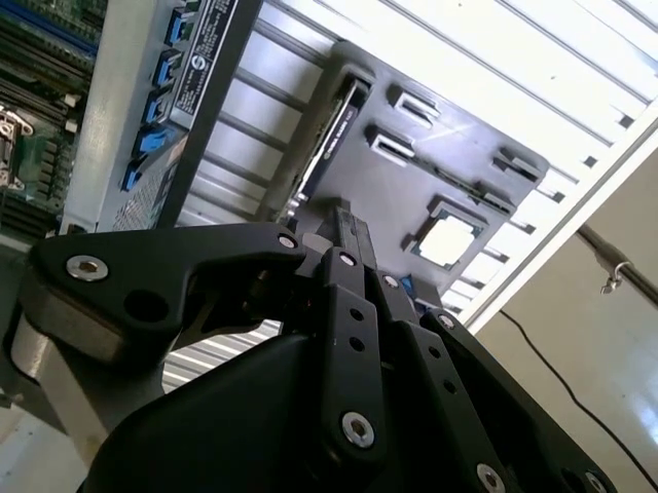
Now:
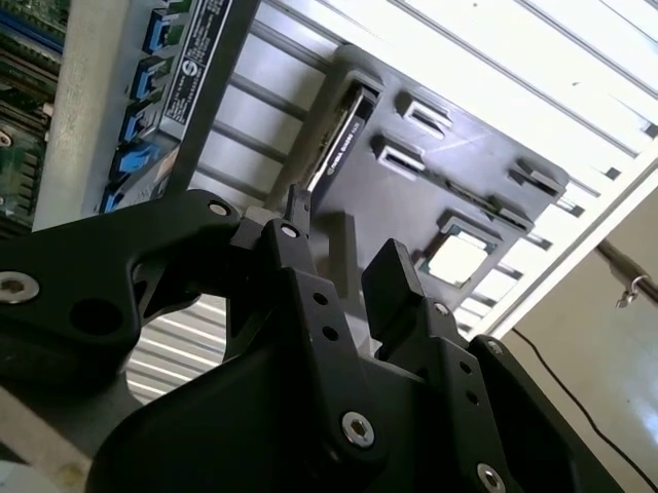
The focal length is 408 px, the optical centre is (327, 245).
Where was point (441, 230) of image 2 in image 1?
[431, 214]
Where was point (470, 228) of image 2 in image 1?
[458, 212]
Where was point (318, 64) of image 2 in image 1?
[315, 59]
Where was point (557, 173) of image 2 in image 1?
[538, 160]
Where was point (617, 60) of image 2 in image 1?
[590, 55]
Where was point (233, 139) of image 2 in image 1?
[237, 129]
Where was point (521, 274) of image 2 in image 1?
[507, 258]
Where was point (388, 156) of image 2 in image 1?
[380, 144]
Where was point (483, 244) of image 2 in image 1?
[470, 228]
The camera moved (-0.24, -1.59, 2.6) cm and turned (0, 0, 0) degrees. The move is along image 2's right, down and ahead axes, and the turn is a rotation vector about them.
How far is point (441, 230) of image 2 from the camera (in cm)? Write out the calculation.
Same point in image 1: (431, 214)
Lens distortion: small
With the camera's turn undone = (431, 214) rotated by (0, 0, 0) degrees = (431, 214)
Parallax in y = 214 - 230 = -16 px
Pixels from centre = 214 - 245 = -31 px
Depth = (focal length * move down - pixels from centre * move ahead) / parallax = (408 * (-1.59) - (-31) * 2.6) / (-16) = (-648.72 - (-80.6)) / (-16) = -568.12 / (-16) = 35.5 cm
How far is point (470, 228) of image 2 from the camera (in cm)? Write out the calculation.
Same point in image 1: (458, 212)
Lens distortion: small
With the camera's turn undone = (458, 212) rotated by (0, 0, 0) degrees = (458, 212)
Parallax in y = 212 - 228 = -16 px
Pixels from centre = 212 - 245 = -33 px
Depth = (focal length * move down - pixels from centre * move ahead) / parallax = (408 * (-1.59) - (-33) * 2.6) / (-16) = (-648.72 - (-85.8)) / (-16) = -562.92 / (-16) = 35.2 cm
